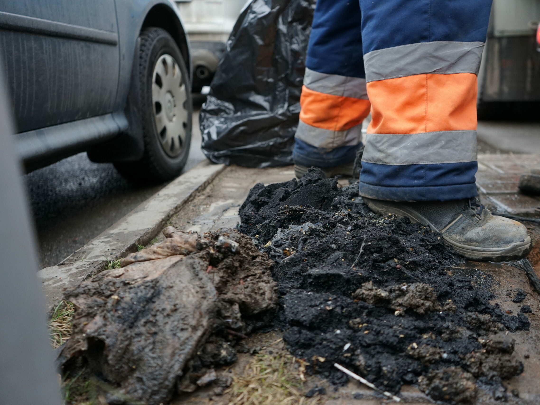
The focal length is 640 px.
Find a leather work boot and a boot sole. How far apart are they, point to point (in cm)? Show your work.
Leather work boot: at (464, 227), depth ~ 104.9 cm
Boot sole: at (457, 247), depth ~ 104.9 cm
Gap in the image plane ~ 3.5 cm
Depth gap = 104.9 - 104.9 = 0.0 cm
Total distance = sqrt(gap in the image plane**2 + depth gap**2) = sqrt(3.5**2 + 0.0**2) = 3.5 cm
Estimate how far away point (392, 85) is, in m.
1.015
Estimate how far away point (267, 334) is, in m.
0.850
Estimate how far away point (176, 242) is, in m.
0.907
